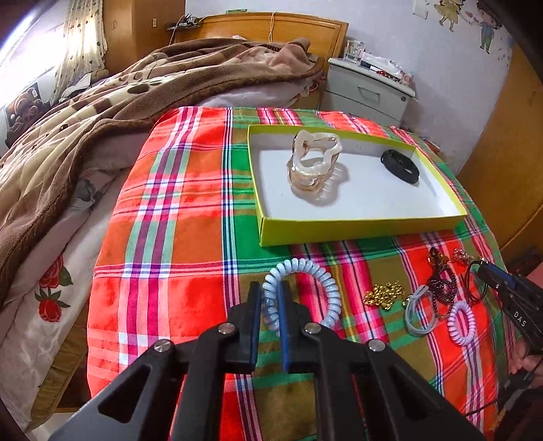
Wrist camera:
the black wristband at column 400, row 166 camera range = 240 millimetres
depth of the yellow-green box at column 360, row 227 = 163 millimetres
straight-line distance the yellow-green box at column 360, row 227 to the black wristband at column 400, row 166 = 161 millimetres
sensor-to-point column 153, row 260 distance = 147 millimetres
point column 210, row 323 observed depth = 127 millimetres
